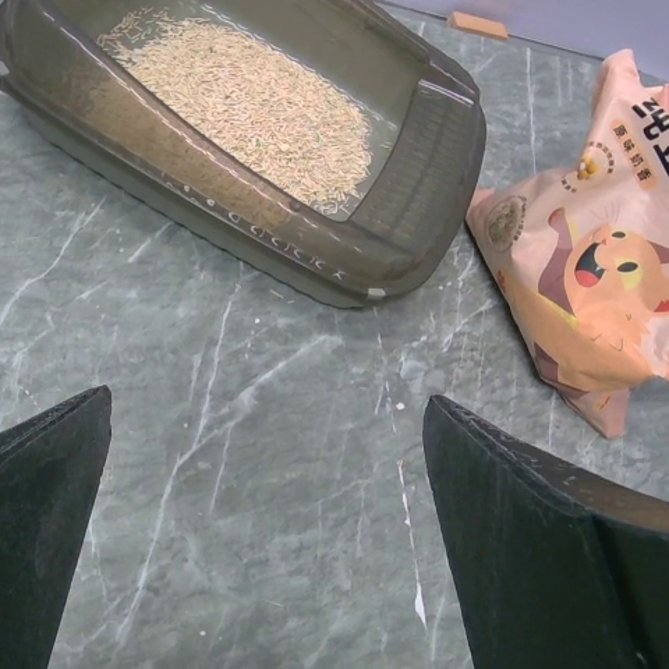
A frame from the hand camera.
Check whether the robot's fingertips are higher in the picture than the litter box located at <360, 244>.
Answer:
no
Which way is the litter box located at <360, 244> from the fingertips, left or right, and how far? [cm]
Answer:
right 5.1
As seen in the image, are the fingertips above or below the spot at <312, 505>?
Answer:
above
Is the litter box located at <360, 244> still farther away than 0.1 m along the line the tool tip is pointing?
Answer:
yes
